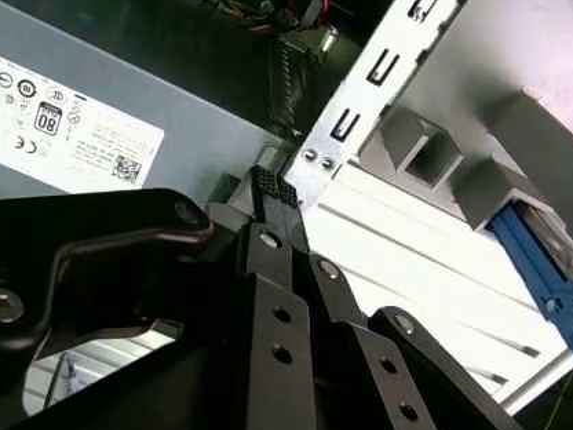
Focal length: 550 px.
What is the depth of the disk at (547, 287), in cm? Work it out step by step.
Actual size ≈ 1.9 cm
Endpoints: (533, 298), (564, 275)
Size in pixels = sqrt((564 - 533)^2 + (298 - 275)^2) = 39 px
Depth = focal length * actual size / size in pixels = 550 * 1.9 / 39 = 26.8 cm
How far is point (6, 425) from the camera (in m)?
0.069
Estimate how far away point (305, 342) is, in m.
0.091
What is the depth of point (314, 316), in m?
0.113
